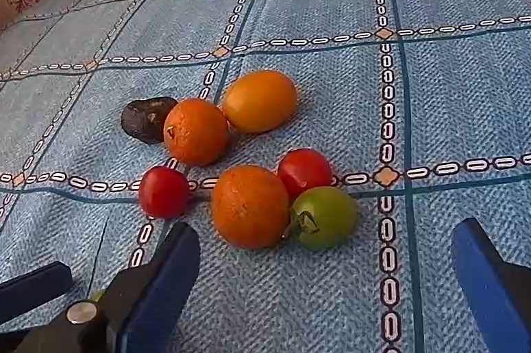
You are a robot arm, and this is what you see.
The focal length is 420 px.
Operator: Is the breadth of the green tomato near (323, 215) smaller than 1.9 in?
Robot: yes
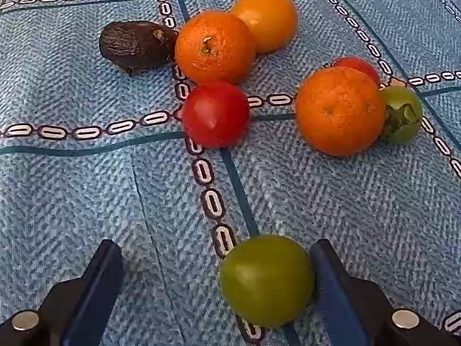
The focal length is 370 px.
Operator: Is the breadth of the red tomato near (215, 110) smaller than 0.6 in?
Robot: no
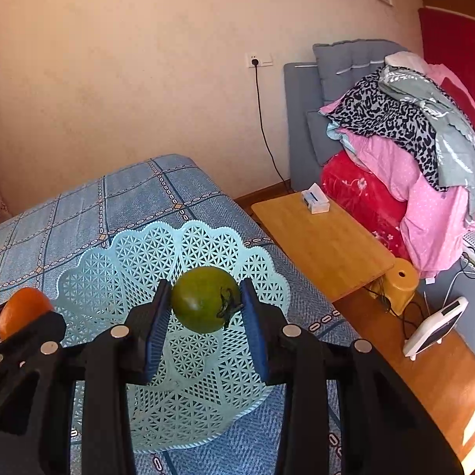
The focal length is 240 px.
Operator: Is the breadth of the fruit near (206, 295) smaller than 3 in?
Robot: yes
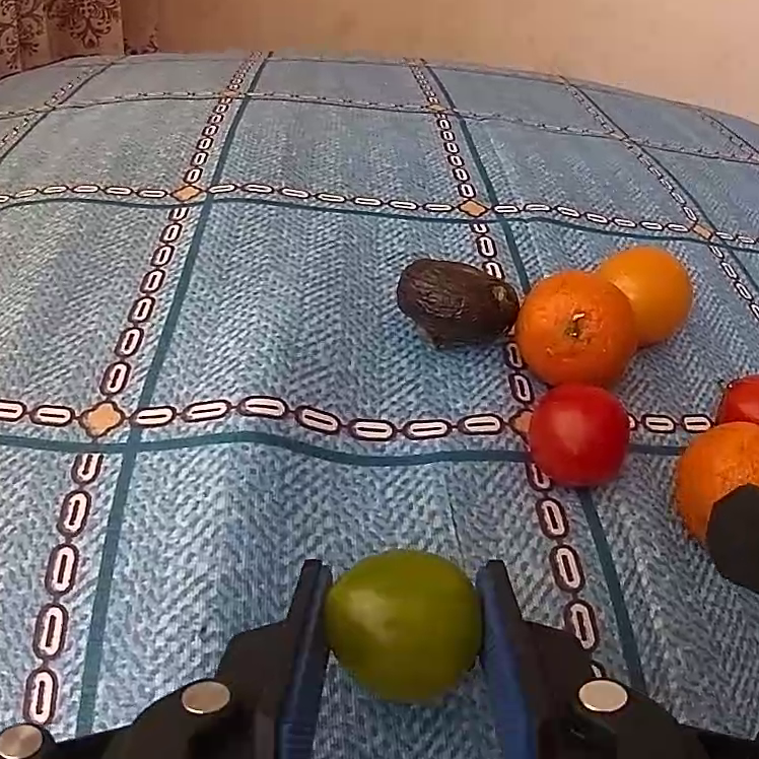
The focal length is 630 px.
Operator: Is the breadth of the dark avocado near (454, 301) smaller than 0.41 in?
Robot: no
